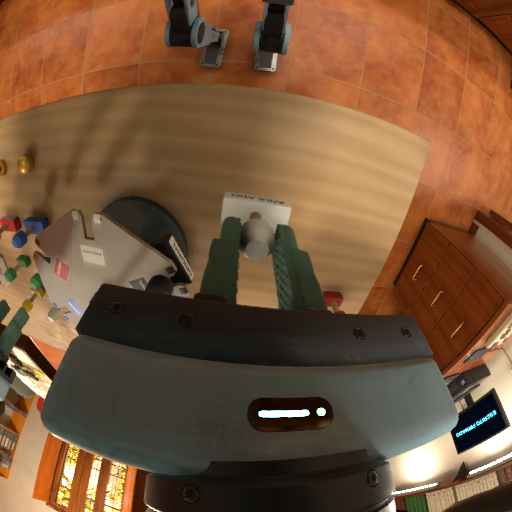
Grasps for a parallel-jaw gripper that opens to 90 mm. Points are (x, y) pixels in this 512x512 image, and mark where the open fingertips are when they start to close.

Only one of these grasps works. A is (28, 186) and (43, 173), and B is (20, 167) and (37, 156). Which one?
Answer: B

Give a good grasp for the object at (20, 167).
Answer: [[24, 143], [33, 181]]

